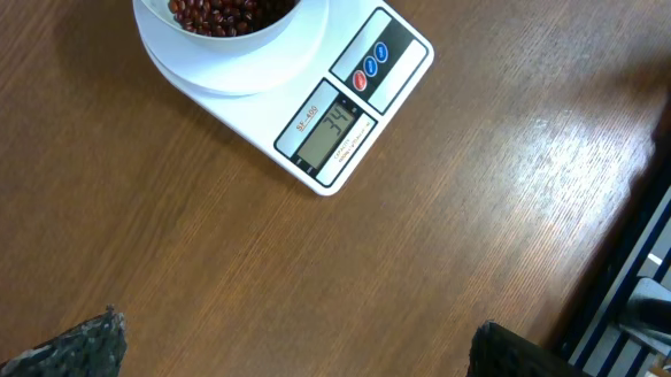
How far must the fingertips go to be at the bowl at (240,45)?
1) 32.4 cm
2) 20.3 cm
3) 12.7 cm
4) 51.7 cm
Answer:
2
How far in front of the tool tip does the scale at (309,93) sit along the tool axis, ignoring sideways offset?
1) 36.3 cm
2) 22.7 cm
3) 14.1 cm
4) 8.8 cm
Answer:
2
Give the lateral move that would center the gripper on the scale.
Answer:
0.4 cm right
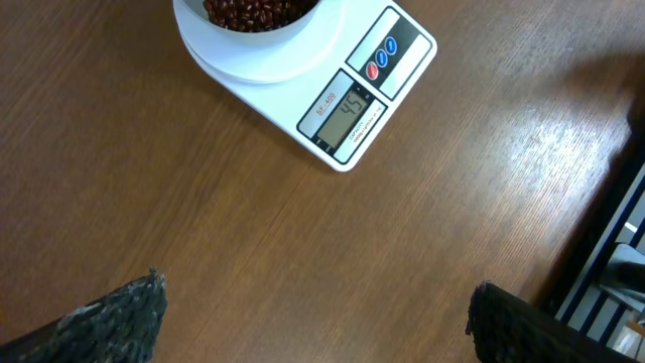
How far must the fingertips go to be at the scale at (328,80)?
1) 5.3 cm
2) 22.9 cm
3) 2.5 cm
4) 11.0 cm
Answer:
2
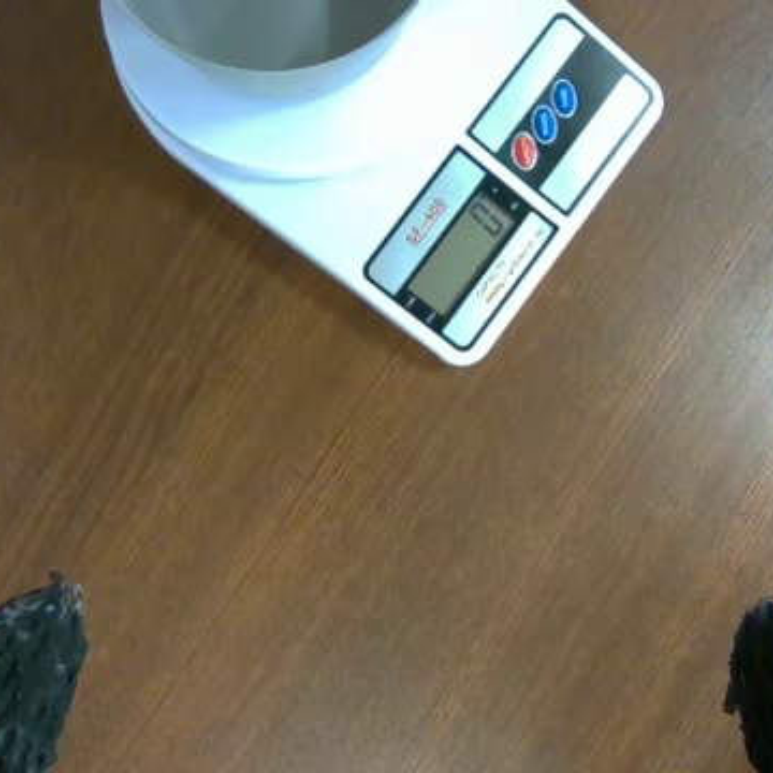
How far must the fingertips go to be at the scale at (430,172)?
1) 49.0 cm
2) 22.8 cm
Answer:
2
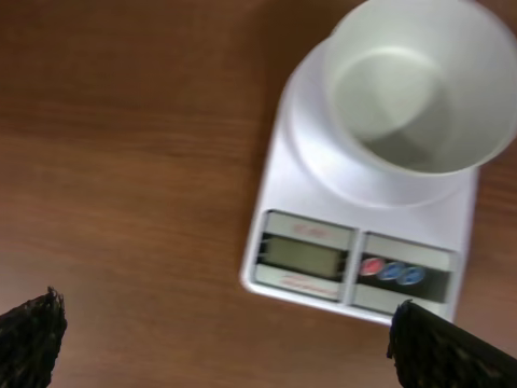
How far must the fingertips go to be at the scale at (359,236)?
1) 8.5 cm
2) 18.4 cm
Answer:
2
